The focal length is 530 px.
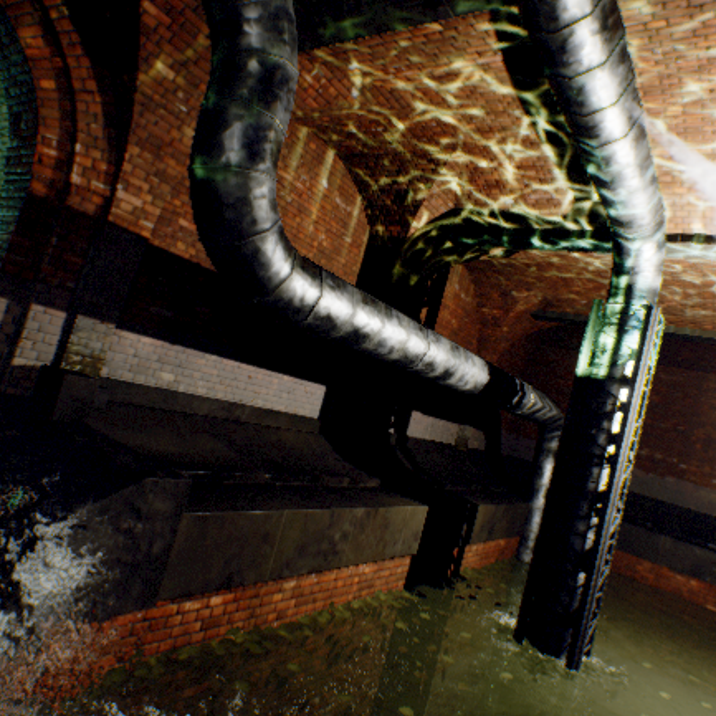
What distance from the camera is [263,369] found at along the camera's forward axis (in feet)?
25.6

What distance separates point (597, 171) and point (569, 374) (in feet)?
41.6

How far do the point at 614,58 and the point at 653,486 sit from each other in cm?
1411

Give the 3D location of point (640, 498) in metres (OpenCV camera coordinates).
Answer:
(7.99, 3.95, 15.07)

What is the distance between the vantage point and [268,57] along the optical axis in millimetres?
3606

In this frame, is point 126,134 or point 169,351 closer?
point 126,134

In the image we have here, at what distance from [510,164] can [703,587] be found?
11038mm

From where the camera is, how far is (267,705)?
562cm

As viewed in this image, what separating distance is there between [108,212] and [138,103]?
3.68ft

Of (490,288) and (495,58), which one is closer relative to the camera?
(495,58)

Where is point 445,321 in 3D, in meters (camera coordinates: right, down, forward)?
(1.99, -0.84, 11.98)

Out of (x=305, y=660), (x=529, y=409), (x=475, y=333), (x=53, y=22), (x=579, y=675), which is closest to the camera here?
(x=53, y=22)

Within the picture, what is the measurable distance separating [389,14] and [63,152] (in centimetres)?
337

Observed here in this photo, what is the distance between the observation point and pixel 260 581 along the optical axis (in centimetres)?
508

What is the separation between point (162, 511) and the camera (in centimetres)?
402

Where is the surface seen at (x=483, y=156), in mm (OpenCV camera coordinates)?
(1675, -2695, 6959)

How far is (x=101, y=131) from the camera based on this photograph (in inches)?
207

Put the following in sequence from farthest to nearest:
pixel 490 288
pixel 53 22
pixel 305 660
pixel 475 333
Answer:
pixel 475 333
pixel 490 288
pixel 305 660
pixel 53 22

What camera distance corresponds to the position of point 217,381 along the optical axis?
23.5ft

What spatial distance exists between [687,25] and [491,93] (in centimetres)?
198

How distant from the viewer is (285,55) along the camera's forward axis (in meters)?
3.66

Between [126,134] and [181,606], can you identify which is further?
[126,134]

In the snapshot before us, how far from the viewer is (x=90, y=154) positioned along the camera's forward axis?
5213mm
